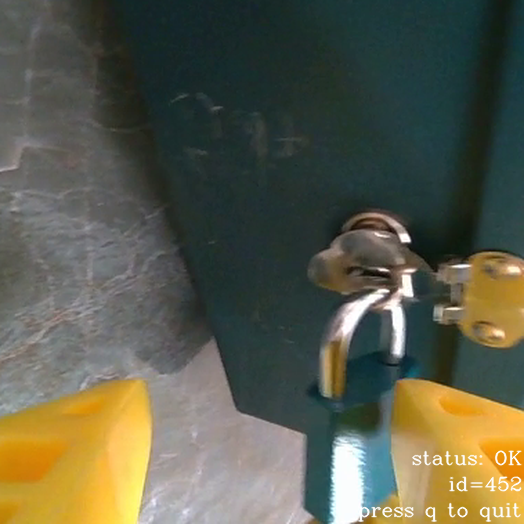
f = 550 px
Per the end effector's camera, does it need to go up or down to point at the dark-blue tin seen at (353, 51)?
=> up
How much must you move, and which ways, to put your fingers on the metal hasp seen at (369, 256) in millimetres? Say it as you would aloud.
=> right by seventeen millimetres, up by twenty-two millimetres, forward by thirteen millimetres
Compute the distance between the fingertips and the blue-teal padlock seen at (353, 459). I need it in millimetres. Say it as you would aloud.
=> eighteen millimetres
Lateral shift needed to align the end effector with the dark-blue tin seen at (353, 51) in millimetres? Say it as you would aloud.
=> right by twelve millimetres
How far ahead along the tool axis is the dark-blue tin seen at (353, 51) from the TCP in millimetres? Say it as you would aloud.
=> fifteen millimetres
